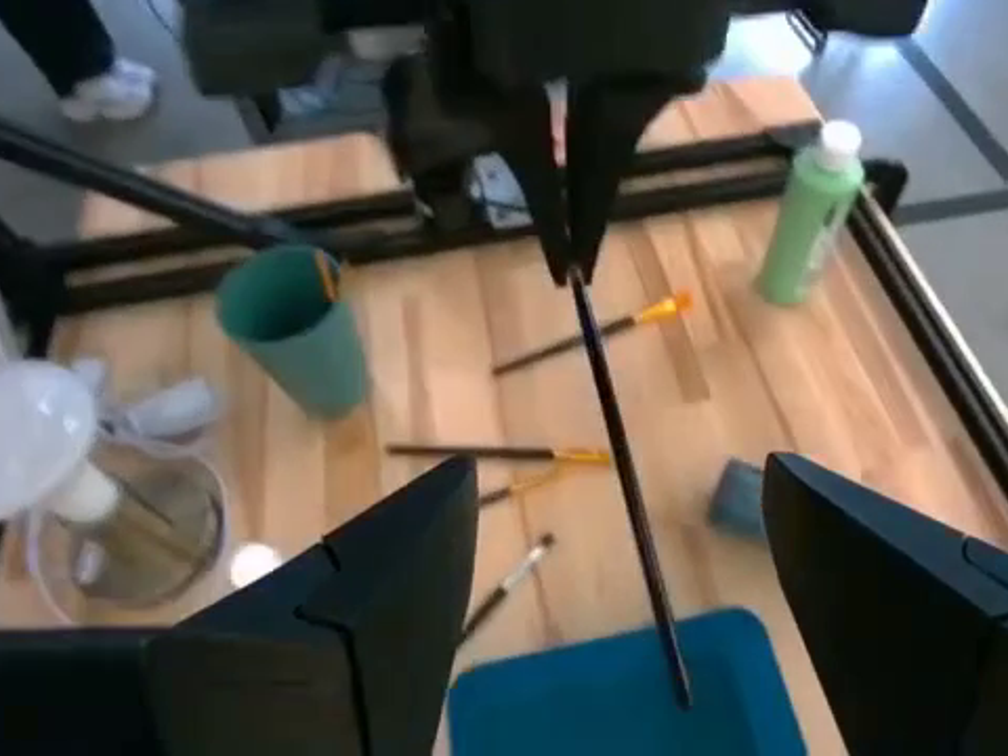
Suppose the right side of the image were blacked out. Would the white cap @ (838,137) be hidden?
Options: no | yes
yes
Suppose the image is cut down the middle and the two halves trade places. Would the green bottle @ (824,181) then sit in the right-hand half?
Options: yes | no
no
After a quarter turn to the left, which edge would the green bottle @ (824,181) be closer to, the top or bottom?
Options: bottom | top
top
